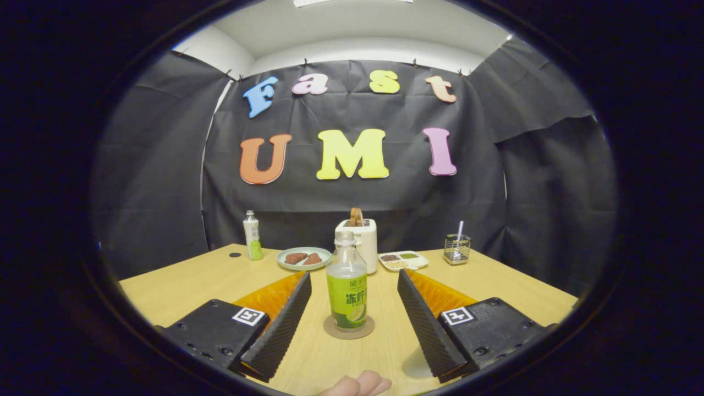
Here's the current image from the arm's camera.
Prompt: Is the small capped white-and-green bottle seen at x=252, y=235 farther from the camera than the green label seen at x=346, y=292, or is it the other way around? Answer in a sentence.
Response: The small capped white-and-green bottle is farther.

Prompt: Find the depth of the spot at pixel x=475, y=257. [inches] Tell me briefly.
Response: Around 21.3 inches.

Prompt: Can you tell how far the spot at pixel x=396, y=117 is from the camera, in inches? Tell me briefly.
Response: About 32.1 inches from the camera.

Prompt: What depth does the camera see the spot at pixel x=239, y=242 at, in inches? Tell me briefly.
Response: Roughly 30.1 inches from the viewpoint.

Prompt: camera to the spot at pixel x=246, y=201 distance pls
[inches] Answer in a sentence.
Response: It's roughly 30.0 inches from the lens.

